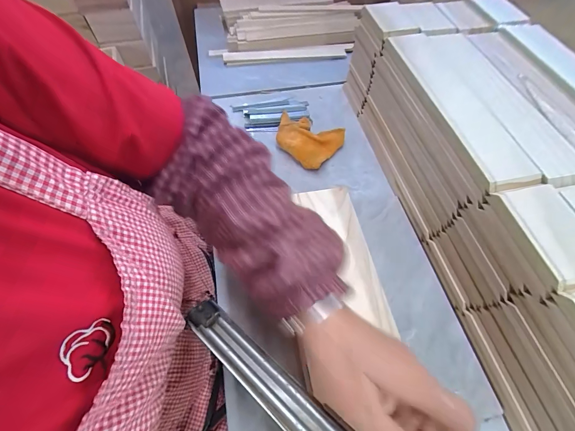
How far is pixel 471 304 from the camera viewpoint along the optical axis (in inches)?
13.26

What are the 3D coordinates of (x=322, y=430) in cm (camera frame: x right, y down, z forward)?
(2.6, 15.9, 20.8)

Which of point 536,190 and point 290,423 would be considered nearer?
point 290,423

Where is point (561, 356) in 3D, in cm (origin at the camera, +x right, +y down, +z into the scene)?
(24.0, 12.4, 24.5)

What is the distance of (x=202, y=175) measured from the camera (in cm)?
23.2

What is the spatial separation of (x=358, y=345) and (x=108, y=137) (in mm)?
220

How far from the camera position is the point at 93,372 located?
15.6 centimetres

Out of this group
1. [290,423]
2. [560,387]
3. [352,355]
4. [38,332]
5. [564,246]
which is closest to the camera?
[38,332]

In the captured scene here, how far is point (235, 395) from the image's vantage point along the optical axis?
1.020 ft

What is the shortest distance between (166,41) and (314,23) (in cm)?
55.4

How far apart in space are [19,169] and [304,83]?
1.849ft

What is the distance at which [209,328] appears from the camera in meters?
0.259

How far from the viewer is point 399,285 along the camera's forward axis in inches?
14.81

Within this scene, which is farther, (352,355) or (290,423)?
(290,423)

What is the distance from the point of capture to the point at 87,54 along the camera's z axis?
0.184m

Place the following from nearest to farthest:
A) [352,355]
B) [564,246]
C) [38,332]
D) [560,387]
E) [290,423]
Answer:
[38,332]
[352,355]
[290,423]
[560,387]
[564,246]

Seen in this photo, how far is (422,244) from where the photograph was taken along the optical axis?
1.358 ft

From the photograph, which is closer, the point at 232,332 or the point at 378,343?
the point at 378,343

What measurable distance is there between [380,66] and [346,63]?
0.820 ft

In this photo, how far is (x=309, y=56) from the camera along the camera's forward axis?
25.72 inches

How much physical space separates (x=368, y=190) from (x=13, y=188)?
16.86 inches

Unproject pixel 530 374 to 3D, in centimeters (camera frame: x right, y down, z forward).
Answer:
(24.7, 16.2, 28.4)

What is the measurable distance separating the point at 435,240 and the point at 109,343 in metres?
0.382
